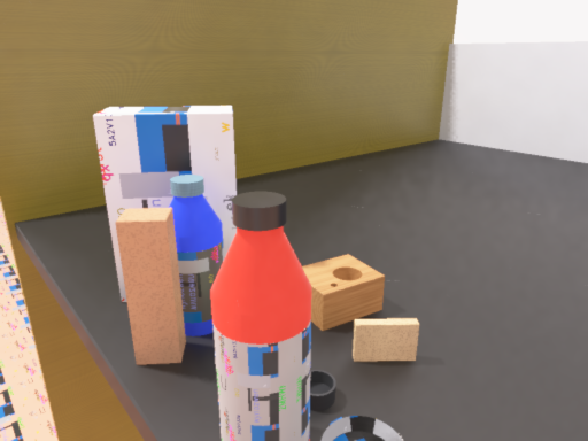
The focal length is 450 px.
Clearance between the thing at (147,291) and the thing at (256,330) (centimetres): 9.3
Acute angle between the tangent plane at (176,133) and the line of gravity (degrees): 0
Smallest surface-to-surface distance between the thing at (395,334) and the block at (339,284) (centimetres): 4.6
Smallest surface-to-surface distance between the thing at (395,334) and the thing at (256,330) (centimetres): 8.9
